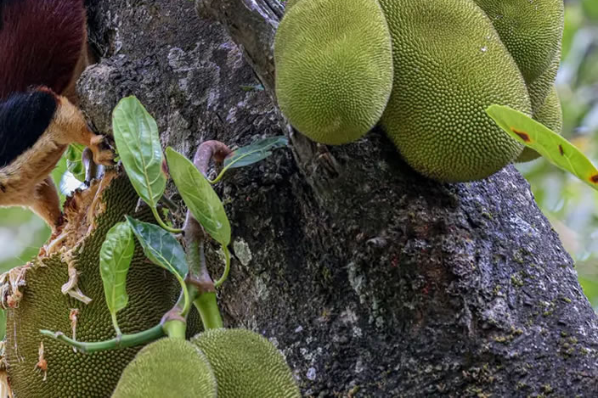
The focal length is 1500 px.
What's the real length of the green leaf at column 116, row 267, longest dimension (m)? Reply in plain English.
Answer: In the real world, the longest dimension of the green leaf at column 116, row 267 is about 0.13 meters.
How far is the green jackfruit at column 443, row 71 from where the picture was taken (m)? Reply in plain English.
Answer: Seen from the camera, the green jackfruit at column 443, row 71 lies at a depth of 1.64 meters.
